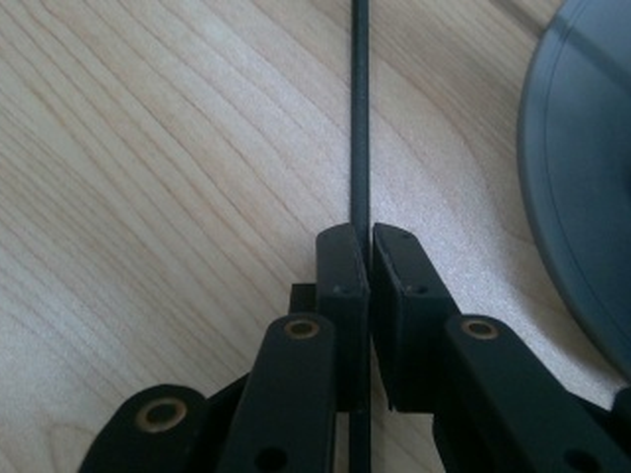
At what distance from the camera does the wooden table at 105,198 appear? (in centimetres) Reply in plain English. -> Relative to the camera, the wooden table at 105,198 sits at a depth of 11.8 cm.
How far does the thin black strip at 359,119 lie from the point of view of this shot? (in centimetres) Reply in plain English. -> The thin black strip at 359,119 lies at roughly 11.8 cm from the camera.
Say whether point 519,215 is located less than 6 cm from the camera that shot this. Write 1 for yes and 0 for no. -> 0
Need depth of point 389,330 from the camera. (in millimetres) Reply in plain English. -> From where the picture was taken, point 389,330 is about 78 mm away.
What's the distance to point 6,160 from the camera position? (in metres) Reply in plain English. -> The camera is separated from point 6,160 by 0.120 m.
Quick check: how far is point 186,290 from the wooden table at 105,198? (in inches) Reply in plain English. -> Measured point to point, point 186,290 and the wooden table at 105,198 are 1.4 in apart.
